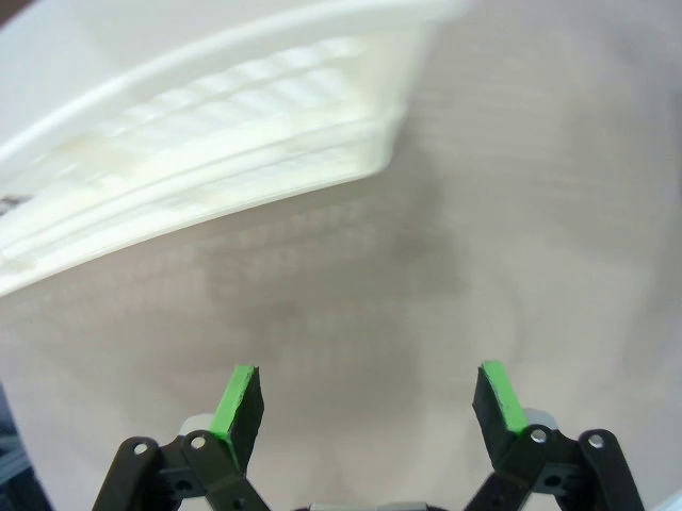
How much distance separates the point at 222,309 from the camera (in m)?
0.231

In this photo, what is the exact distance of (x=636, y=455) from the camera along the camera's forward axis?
220 millimetres

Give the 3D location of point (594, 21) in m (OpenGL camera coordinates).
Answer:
(0.208, 0.197, -0.220)

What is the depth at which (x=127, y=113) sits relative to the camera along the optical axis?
0.084 metres

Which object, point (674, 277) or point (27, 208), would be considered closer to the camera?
point (27, 208)

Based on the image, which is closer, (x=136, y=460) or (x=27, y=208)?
(x=136, y=460)

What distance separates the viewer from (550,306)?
8.80 inches

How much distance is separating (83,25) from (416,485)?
44.7cm

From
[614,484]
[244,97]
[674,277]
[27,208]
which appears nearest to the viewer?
[614,484]

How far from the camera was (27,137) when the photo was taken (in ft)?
0.219

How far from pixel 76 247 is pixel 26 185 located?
11.4 centimetres

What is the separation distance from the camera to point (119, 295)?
233 millimetres

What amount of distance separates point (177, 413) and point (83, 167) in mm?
184

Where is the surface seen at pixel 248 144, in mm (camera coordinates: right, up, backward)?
(-32, 42, -130)

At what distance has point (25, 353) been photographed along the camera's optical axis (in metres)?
0.237

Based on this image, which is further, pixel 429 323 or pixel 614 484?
pixel 429 323

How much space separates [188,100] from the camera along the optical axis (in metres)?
0.089

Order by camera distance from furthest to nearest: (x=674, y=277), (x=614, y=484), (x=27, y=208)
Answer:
(x=674, y=277) → (x=27, y=208) → (x=614, y=484)

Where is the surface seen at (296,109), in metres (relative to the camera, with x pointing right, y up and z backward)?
(-0.013, 0.048, -0.114)

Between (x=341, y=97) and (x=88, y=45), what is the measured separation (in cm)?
27.2

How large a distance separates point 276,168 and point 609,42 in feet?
0.943

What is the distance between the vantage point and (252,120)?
11.6 centimetres

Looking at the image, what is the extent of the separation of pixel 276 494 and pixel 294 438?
1.92 inches
